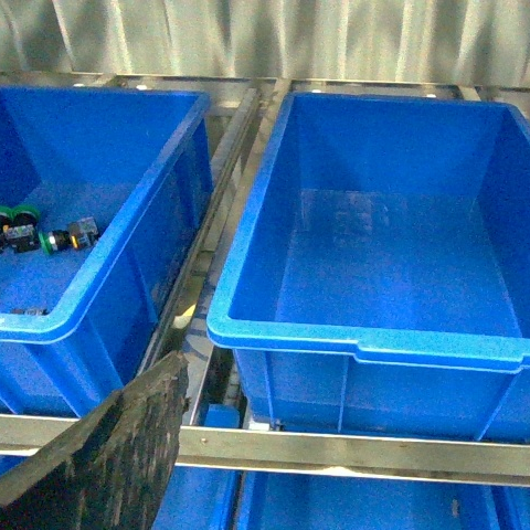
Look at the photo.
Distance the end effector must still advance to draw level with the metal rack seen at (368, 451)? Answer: 19.4 centimetres
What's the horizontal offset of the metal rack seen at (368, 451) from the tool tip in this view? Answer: 3.5 centimetres right
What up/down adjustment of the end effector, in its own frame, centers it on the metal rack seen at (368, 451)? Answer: 28.4 centimetres down
